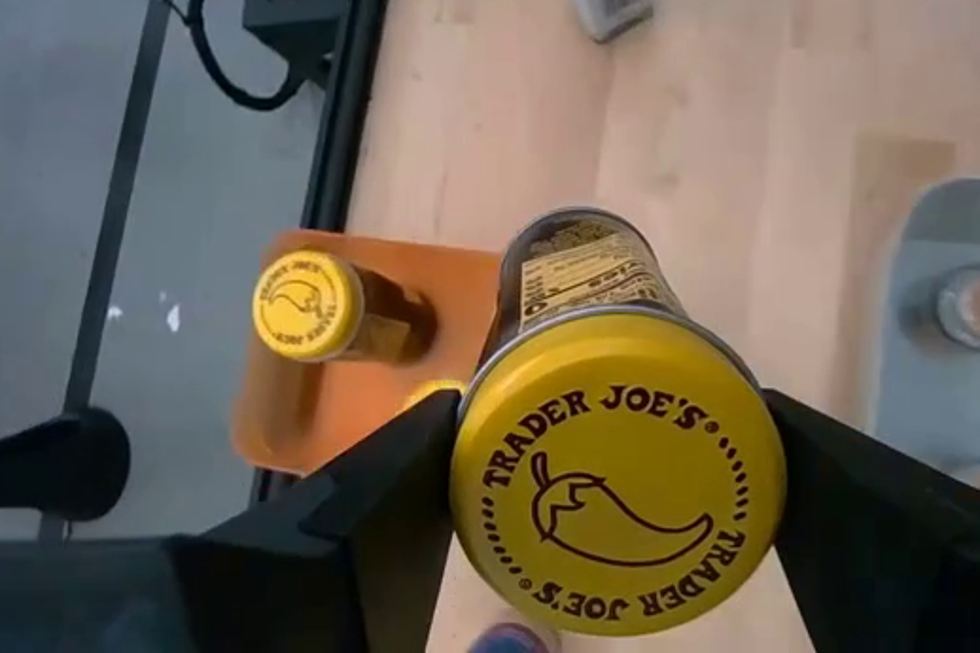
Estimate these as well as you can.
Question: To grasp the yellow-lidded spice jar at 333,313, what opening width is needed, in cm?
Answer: 4.5 centimeters

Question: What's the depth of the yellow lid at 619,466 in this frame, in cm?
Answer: 8.3 centimeters

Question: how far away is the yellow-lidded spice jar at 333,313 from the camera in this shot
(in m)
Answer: 0.265 meters

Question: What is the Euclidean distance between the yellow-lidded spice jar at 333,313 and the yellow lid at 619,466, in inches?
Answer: 8.3 inches

